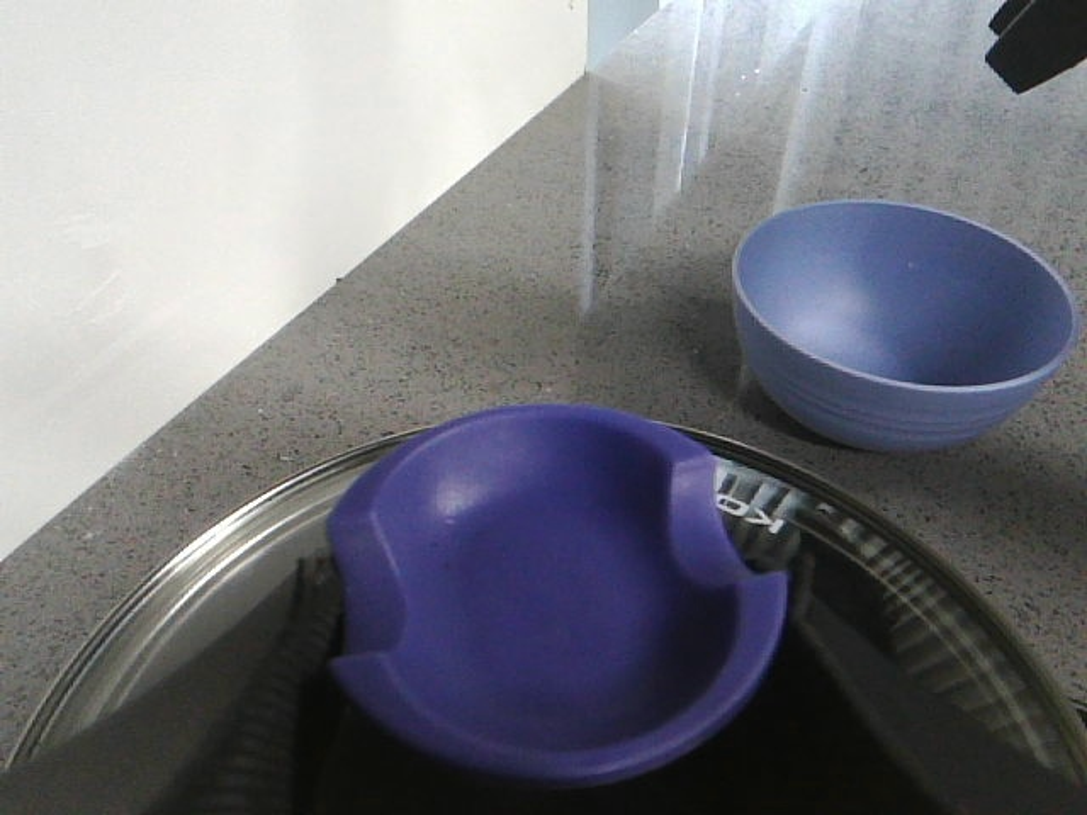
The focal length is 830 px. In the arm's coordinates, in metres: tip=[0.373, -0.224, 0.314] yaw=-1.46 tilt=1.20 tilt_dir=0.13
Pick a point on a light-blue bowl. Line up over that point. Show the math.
Light-blue bowl: at (901, 326)
Where the gripper would land: (541, 611)
Error right in the picture ≈ 0.186 m
Error up in the picture ≈ 0.286 m
Picture right, in the arm's axes = (cos(yaw), sin(yaw)) = (cos(-1.46), sin(-1.46)) = (0.111, -0.994)
Picture up, in the arm's axes = (-sin(yaw), cos(yaw)) = (0.994, 0.111)
Move = error right × picture right + error up × picture up = 0.186 × (0.111, -0.994) + 0.286 × (0.994, 0.111) = (0.305, -0.153) m
New position = tip + move = (0.373, -0.224) + (0.305, -0.153) = (0.678, -0.377) m
Length of the move = √(0.305² + (-0.153)²) = 0.341 m
Lined up before moving (within 0.02 m)? 0.341 ≥ 0.02, so no
